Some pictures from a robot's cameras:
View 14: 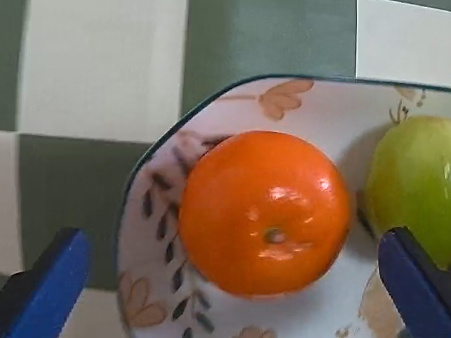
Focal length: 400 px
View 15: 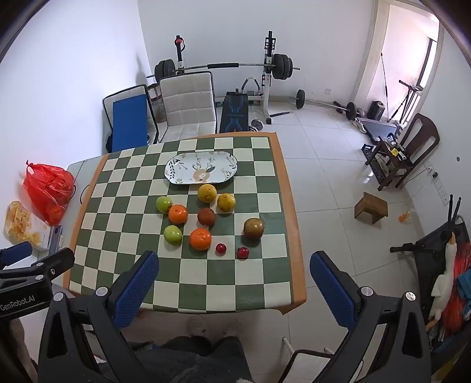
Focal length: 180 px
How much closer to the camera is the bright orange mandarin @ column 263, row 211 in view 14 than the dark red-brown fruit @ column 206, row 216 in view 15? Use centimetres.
40.6 centimeters
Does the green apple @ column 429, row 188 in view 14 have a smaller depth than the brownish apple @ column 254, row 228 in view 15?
yes
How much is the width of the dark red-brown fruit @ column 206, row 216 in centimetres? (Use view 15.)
5.5 centimeters
